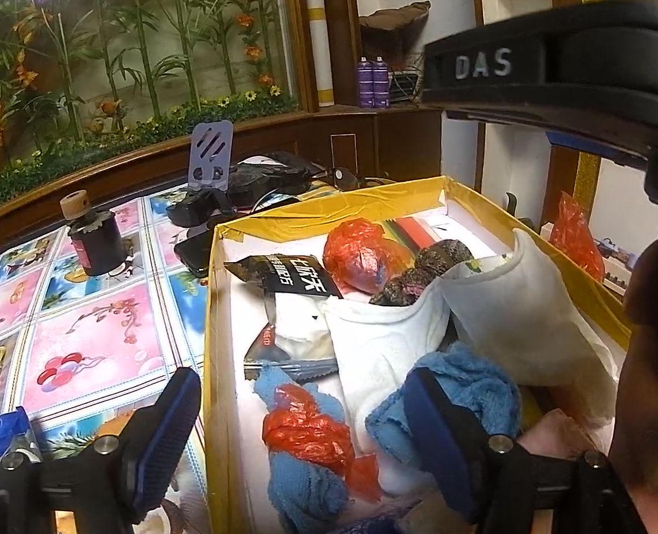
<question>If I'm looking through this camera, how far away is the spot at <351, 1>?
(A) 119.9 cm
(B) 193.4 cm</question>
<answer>(A)</answer>
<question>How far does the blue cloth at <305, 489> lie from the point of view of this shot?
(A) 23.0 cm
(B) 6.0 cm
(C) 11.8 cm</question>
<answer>(C)</answer>
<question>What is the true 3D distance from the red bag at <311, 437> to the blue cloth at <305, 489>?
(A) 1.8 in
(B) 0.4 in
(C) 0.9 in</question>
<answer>(C)</answer>
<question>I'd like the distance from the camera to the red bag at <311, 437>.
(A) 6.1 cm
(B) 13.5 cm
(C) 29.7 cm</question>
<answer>(B)</answer>
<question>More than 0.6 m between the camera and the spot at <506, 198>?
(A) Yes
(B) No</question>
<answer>(A)</answer>
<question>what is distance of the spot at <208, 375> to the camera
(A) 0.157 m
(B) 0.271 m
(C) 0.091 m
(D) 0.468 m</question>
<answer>(A)</answer>
